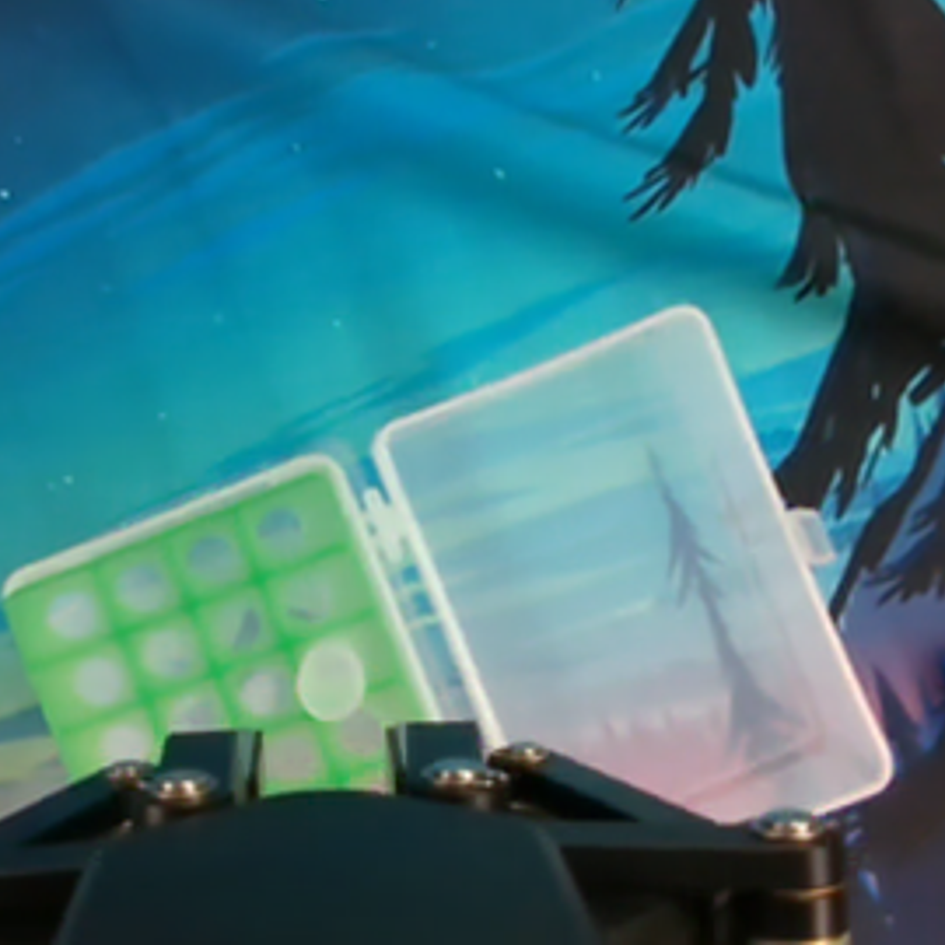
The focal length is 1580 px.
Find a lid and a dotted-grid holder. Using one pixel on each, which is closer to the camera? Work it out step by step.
Lid: at (645, 642), depth ≈ 50.0 cm
Dotted-grid holder: at (208, 624), depth ≈ 37.4 cm
Compare the depths: 37.4 < 50.0
Closer to the camera: dotted-grid holder
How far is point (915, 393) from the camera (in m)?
0.493
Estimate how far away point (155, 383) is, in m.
0.507
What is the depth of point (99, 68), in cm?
50.5
